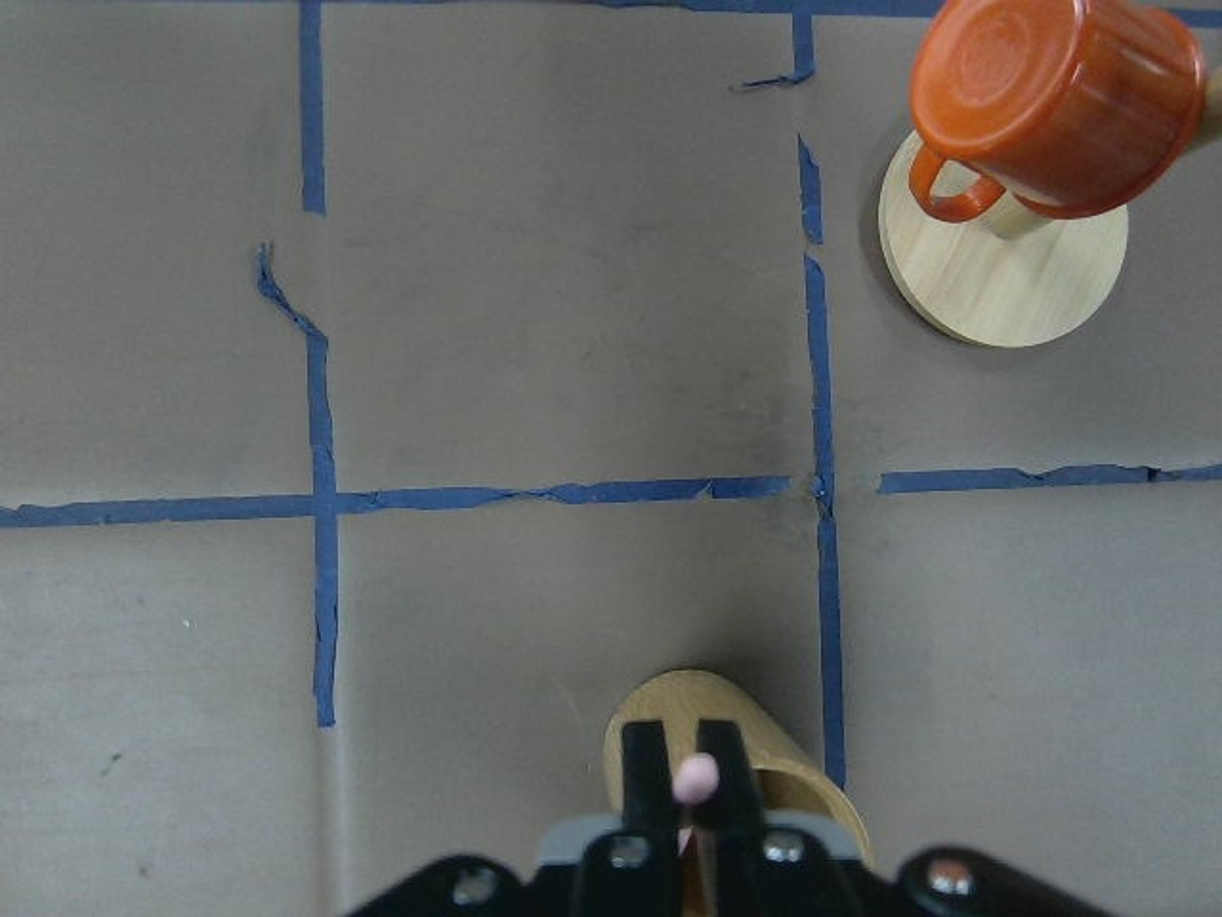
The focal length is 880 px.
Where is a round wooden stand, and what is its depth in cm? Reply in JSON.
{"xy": [1003, 266], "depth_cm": 42.9}
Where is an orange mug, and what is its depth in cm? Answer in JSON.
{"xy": [1049, 96], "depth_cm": 27.5}
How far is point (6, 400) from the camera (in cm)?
38.9
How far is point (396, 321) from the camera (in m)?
0.409
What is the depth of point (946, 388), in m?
0.437
